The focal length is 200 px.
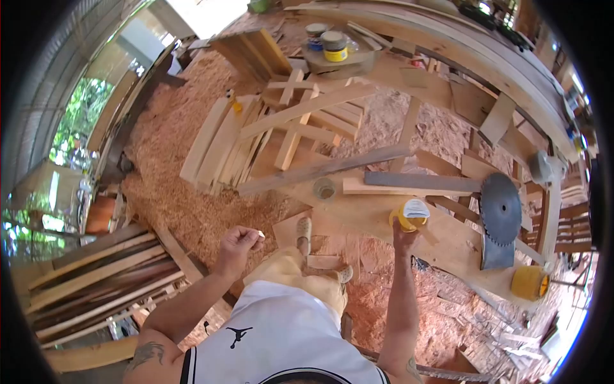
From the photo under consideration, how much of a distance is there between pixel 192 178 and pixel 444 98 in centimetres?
166.5

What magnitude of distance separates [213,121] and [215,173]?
0.414 m

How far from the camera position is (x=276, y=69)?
76.9cm

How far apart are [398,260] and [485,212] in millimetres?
491

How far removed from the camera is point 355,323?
1053mm

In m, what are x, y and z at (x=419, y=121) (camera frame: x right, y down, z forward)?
(1.037, -0.722, 1.419)

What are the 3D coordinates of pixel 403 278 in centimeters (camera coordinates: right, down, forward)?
(28.3, 21.6, 47.6)

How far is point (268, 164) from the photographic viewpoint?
2.640 ft

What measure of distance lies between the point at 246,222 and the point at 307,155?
108.1 centimetres

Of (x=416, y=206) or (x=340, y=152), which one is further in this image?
(x=340, y=152)

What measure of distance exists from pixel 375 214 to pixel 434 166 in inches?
12.81

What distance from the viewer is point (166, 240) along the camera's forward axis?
5.515 ft

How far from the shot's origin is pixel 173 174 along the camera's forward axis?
1.801 metres

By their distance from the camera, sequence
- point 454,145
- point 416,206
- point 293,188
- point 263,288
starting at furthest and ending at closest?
point 454,145, point 293,188, point 263,288, point 416,206

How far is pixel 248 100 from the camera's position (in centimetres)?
127.6

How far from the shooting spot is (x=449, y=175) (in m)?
0.633

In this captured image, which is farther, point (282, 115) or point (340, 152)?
point (340, 152)

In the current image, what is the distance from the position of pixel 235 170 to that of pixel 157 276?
1.389 meters

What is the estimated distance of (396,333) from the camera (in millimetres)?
354

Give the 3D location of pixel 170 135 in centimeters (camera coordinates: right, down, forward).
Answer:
(-154.2, -77.9, 181.1)

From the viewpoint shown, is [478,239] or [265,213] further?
[265,213]

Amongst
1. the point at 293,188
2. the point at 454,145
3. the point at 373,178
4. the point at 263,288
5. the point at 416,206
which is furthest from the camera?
the point at 454,145

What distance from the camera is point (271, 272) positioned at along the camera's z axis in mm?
668
